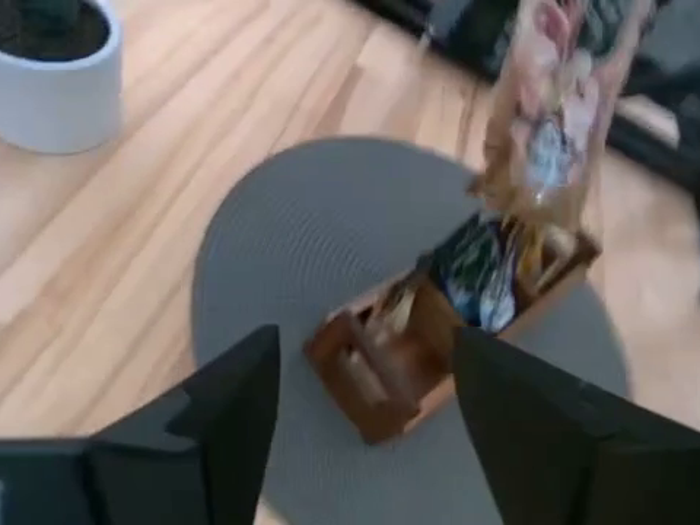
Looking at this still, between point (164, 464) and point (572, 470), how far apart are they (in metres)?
0.052

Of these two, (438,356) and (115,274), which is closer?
(115,274)

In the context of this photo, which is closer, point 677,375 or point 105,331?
point 105,331

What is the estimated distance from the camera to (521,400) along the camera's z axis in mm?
76

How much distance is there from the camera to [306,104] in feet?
1.480

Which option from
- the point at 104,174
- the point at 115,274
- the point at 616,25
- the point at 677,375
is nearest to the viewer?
the point at 616,25

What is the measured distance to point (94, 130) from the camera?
322 millimetres

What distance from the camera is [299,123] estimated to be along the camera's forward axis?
0.433m

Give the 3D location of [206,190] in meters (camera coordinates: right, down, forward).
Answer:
(-0.110, -0.055, 0.355)

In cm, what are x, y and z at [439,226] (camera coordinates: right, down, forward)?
(8.0, -3.2, 42.9)

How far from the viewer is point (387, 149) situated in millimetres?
457

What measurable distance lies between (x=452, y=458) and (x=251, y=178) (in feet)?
0.833

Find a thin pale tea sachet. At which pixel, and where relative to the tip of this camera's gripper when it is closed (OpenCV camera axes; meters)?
(547, 153), offset (0.092, -0.074, 0.128)

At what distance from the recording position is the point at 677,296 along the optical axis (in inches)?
20.51

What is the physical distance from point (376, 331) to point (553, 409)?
21.8 cm

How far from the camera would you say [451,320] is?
32.0 centimetres

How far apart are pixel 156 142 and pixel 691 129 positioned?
74.5 centimetres

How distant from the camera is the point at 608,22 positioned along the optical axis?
0.703 feet
